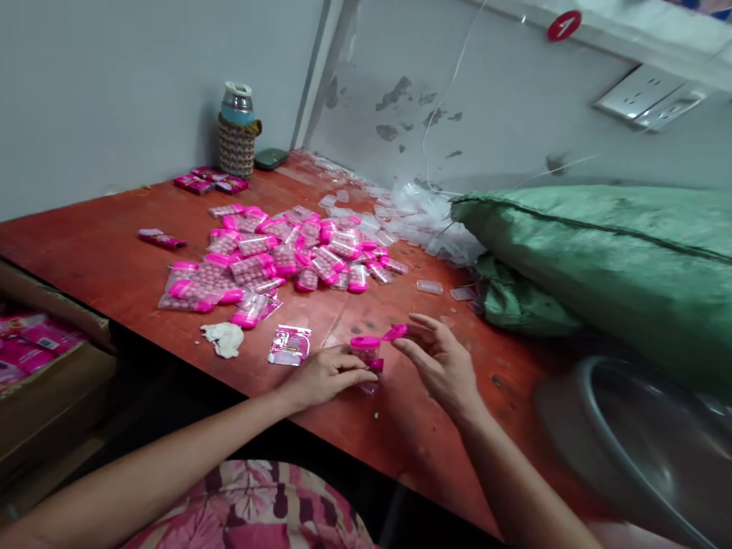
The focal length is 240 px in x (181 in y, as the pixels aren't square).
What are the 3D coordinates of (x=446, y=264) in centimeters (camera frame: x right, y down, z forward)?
(21.2, -3.5, 69.1)

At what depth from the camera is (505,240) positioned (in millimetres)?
565

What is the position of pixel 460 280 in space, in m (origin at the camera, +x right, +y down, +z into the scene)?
(0.233, 0.021, 0.654)

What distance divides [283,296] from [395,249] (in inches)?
14.10

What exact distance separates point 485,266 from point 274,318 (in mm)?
528

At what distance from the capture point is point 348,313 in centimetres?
43.1

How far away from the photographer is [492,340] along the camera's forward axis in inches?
21.69

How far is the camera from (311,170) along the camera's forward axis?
0.77 m

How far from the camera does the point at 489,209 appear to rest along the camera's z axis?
1.910 ft

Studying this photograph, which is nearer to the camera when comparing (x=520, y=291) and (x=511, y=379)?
(x=511, y=379)

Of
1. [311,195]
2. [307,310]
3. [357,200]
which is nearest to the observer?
[307,310]

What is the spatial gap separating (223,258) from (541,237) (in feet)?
1.97

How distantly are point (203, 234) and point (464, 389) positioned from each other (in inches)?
20.06

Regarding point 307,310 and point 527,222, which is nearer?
point 307,310

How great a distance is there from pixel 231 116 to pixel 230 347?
586 millimetres

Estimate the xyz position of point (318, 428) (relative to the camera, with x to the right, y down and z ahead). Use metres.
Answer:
(-0.061, 0.254, 0.289)

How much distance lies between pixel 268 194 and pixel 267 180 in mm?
93

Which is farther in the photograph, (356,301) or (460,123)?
(460,123)

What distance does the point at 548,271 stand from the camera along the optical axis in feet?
1.69

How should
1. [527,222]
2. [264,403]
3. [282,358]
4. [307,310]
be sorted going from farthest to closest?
[527,222] → [307,310] → [282,358] → [264,403]

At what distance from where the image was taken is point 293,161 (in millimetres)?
774

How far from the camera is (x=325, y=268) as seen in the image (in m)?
0.44

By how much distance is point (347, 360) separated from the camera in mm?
298
